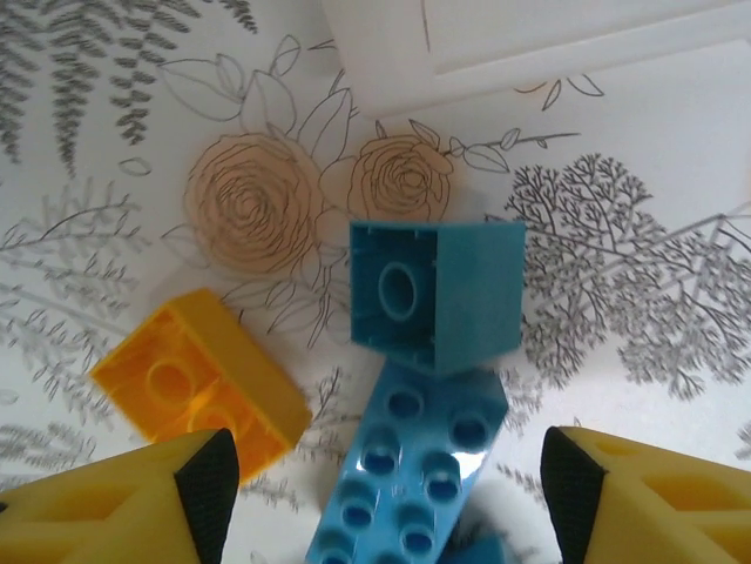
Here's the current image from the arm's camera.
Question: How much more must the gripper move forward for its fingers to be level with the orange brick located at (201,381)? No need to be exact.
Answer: About 0.02m.

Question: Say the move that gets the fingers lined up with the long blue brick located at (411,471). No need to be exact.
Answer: 0.01m right, 0.02m down.

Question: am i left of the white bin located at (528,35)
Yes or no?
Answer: Yes.

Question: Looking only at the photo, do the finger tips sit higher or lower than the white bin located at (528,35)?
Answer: Lower.

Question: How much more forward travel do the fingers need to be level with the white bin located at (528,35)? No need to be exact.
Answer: About 0.02m.

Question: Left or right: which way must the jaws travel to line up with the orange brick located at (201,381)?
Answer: Left.

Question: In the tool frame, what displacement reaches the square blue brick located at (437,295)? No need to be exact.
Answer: 0.01m right, 0.03m up, 0.01m forward.

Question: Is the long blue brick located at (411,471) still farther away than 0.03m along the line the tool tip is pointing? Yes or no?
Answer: No.

